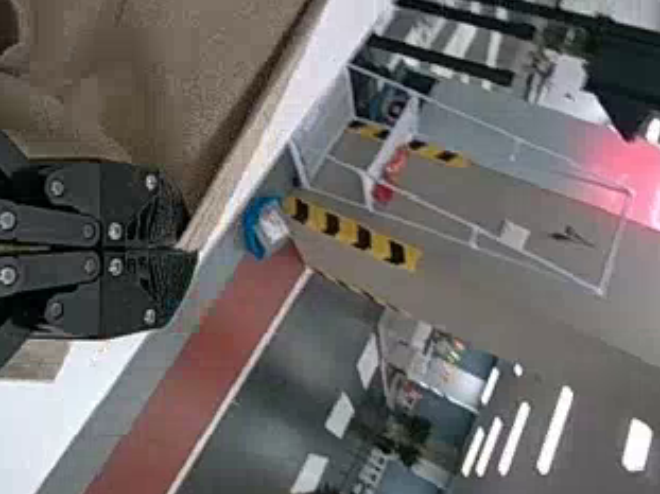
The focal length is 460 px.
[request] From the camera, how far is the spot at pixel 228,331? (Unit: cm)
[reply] About 258.8 centimeters.
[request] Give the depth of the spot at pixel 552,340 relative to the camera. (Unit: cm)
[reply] The camera is 216.6 centimeters from the spot at pixel 552,340.
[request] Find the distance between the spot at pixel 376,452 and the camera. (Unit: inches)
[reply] 555.2 inches or so.
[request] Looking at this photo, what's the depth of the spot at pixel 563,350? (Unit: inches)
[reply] Close to 86.8 inches.
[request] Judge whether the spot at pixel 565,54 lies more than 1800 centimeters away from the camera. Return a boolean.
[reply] false
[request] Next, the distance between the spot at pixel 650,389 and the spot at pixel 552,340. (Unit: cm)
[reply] Roughly 48.4 centimeters in a straight line.
